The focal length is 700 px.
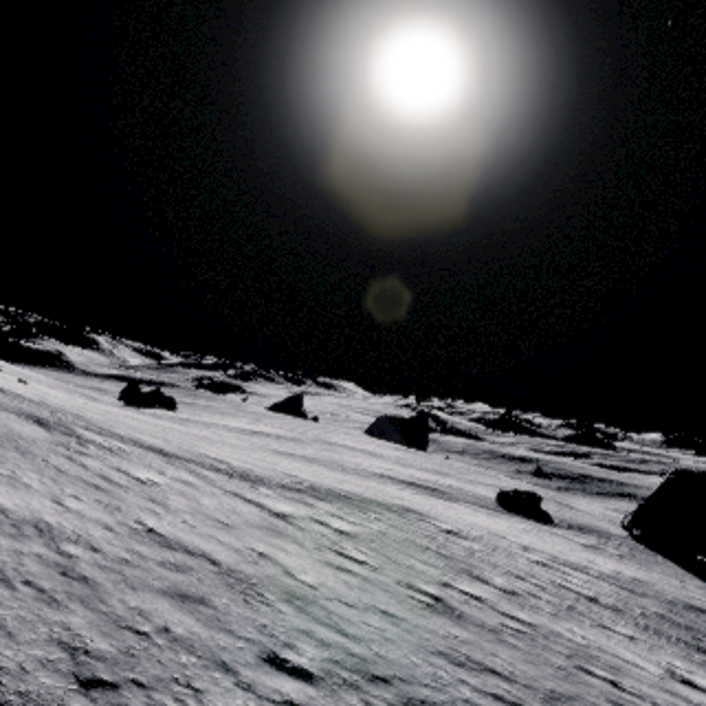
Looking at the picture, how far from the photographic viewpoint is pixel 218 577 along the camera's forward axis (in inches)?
481

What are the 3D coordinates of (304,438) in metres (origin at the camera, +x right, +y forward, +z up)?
(-4.21, 63.79, -8.12)

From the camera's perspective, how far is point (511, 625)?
50.1ft

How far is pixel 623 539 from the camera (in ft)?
139

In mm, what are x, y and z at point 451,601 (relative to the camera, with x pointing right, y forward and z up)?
(2264, 15664, -5679)

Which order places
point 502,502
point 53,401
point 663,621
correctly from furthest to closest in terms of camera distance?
point 502,502 → point 53,401 → point 663,621

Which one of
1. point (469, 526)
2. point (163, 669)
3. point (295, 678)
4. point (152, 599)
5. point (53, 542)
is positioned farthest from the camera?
point (469, 526)

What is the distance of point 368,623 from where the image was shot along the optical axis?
1245cm

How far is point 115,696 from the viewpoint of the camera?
7.70 metres

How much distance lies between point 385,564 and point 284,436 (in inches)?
1769

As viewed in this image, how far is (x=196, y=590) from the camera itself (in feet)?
37.1

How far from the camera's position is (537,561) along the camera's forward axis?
25.1 metres

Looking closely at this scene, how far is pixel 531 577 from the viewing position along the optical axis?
21.5 metres

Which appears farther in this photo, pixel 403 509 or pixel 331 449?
pixel 331 449

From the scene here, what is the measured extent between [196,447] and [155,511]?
43.9ft

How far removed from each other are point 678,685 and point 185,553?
36.3 ft

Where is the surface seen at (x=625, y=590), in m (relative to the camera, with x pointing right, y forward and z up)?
(10.07, 25.30, -8.86)

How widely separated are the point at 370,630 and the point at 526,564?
43.2 ft

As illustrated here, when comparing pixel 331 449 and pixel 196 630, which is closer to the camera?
pixel 196 630

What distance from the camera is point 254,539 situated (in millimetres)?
15339

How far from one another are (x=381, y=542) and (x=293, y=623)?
27.2 feet

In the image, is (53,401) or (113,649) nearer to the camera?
(113,649)

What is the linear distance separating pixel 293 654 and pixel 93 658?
9.74 feet
